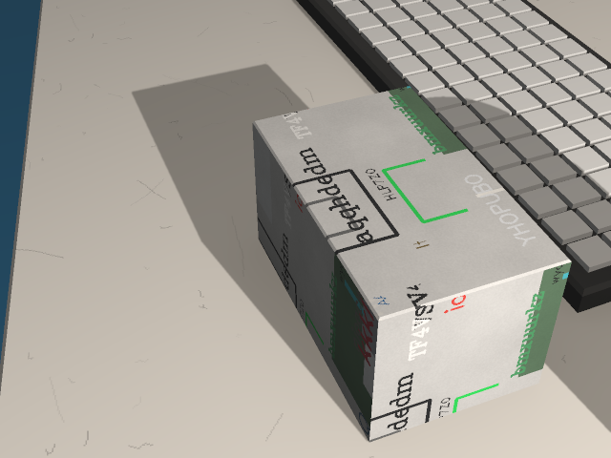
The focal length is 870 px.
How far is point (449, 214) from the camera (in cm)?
32.1
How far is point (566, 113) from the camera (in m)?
0.462
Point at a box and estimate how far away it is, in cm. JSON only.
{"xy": [404, 259], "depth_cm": 30.3}
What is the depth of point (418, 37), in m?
0.523
